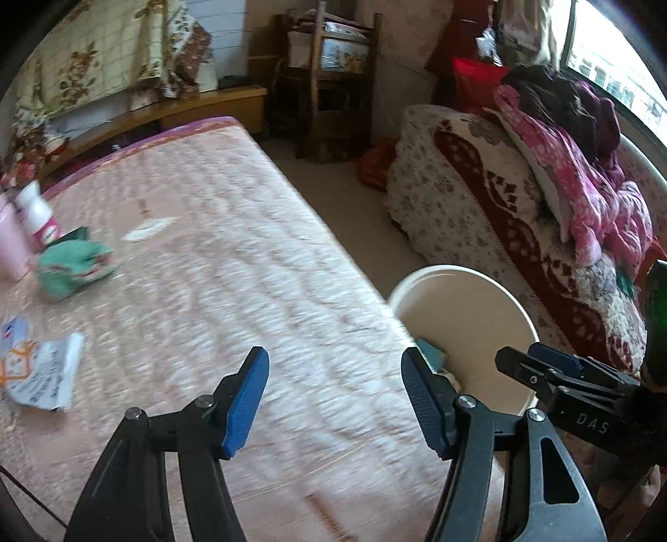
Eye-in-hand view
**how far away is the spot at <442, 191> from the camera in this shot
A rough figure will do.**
66 cm

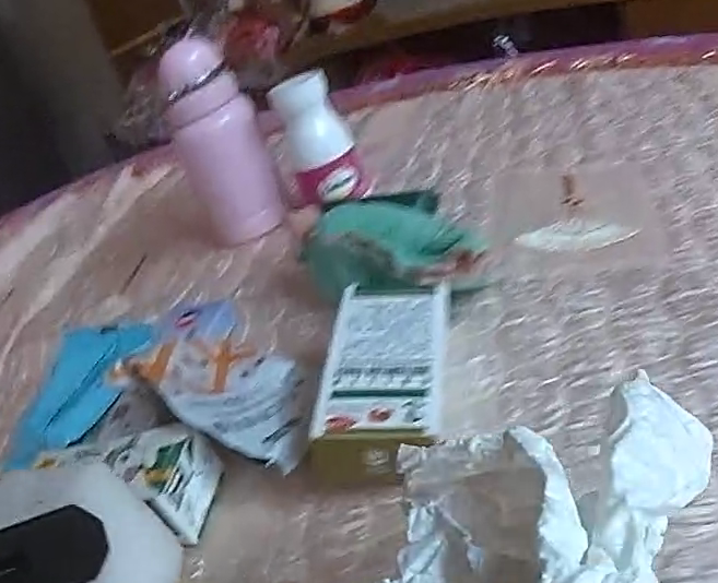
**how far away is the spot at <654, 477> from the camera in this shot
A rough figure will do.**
12 cm

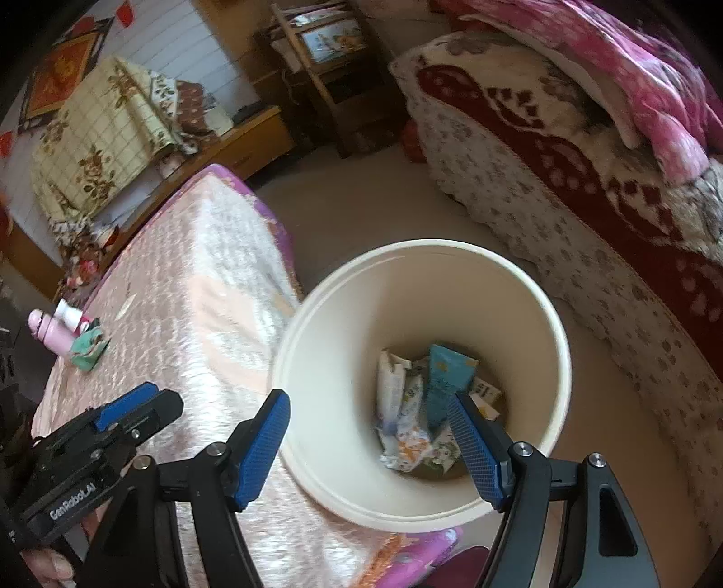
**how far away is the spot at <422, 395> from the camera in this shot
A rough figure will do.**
39 cm

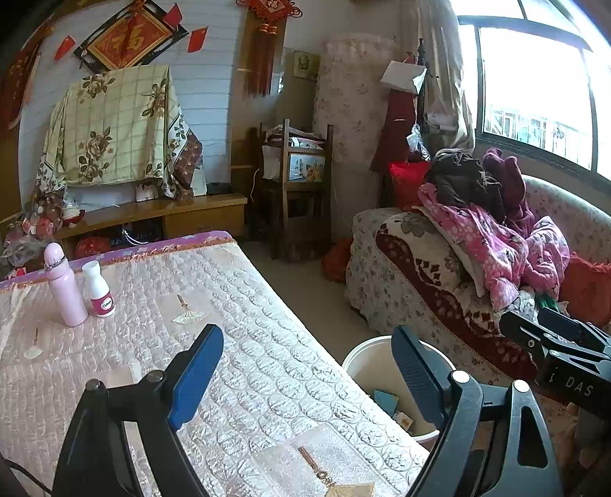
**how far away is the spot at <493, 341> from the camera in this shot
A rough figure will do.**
48 cm

